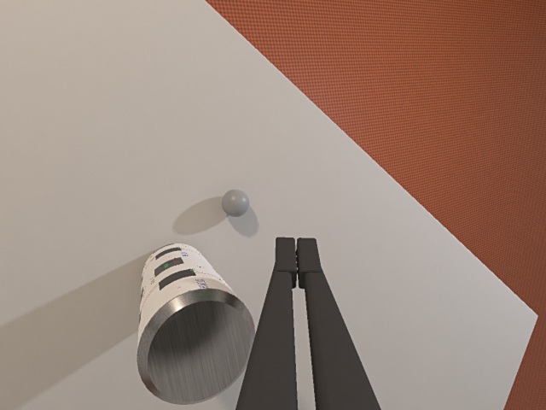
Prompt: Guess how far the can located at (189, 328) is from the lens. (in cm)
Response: 12.5

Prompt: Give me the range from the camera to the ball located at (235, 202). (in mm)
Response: 243

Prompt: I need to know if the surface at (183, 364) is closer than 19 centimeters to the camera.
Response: Yes

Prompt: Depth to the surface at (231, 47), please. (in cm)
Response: 26.1

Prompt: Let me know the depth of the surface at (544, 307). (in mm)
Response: 1736

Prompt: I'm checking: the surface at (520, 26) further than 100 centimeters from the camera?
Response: Yes

